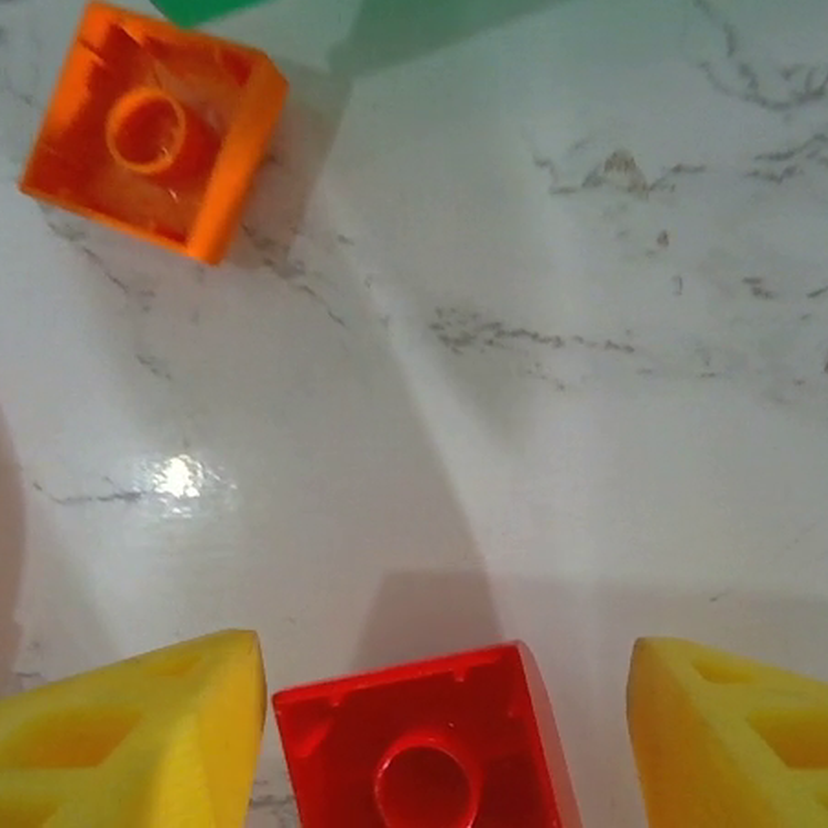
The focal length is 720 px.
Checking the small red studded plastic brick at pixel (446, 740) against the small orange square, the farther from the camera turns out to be the small orange square.
